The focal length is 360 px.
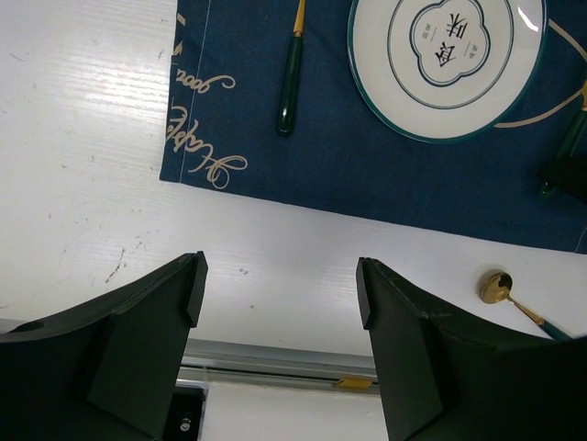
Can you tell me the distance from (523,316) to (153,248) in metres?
0.42

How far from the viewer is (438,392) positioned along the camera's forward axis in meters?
0.07

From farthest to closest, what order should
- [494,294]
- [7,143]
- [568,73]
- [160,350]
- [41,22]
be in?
[494,294] > [568,73] > [7,143] > [41,22] > [160,350]

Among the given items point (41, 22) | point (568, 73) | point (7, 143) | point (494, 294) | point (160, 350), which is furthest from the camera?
point (494, 294)

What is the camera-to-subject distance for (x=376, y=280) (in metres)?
0.12

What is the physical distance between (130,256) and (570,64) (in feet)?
1.51

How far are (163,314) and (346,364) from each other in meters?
0.34

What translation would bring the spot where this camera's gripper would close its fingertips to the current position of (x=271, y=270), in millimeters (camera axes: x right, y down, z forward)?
(-17, 31, 217)

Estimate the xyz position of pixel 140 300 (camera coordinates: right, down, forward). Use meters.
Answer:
(-0.041, 0.021, 0.096)

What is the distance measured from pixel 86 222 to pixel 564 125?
1.558 feet

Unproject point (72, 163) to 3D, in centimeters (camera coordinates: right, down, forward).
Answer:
(-19.8, -5.4, 32.0)

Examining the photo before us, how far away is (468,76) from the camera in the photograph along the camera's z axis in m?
0.33

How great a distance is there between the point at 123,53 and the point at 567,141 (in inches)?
16.73

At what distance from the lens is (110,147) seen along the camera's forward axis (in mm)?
320

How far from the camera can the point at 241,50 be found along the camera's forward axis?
1.010ft

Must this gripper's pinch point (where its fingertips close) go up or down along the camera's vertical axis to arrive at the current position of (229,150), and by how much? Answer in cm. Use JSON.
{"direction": "up", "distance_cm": 8.3}

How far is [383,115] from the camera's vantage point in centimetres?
32.6

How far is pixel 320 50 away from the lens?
0.32 metres

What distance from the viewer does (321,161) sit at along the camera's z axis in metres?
0.34

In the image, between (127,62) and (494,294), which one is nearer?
(127,62)

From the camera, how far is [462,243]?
38.1 cm

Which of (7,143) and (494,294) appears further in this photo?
(494,294)

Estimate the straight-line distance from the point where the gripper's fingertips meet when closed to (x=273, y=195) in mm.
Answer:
198

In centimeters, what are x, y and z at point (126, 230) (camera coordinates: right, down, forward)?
(-15.9, 0.6, 34.1)

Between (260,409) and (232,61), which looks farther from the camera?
(260,409)

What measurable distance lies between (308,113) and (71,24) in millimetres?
209

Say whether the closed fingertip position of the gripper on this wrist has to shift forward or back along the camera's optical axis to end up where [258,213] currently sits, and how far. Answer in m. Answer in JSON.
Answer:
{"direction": "forward", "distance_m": 0.200}
